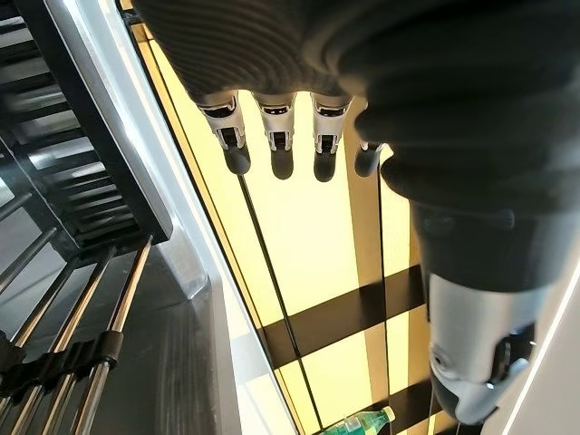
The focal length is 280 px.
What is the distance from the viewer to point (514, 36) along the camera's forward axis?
3.4cm

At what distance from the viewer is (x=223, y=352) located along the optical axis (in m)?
0.257

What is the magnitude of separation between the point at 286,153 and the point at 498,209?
125 mm

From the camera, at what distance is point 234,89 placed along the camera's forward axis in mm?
76

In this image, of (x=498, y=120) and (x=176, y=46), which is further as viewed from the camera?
(x=176, y=46)

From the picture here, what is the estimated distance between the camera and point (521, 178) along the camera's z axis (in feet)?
0.137

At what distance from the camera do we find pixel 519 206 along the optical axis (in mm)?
44

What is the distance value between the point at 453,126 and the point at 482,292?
0.031 meters

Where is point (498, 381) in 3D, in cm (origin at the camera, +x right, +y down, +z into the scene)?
(4.5, 3.3, 6.2)

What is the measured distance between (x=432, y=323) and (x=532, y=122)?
44mm

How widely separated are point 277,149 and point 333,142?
0.030 m

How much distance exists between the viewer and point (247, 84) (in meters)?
0.074

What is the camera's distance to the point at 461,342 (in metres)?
0.060

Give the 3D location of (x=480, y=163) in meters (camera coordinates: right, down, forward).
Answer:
(0.029, -0.011, 0.044)

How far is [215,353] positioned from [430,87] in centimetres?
26.7

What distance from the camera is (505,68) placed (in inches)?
1.45

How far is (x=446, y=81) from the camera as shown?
0.041 meters

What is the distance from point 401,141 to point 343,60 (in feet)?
0.062

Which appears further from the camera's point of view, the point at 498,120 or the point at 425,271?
the point at 425,271

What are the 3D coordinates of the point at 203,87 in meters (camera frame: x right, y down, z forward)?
(-0.023, -0.037, 0.072)
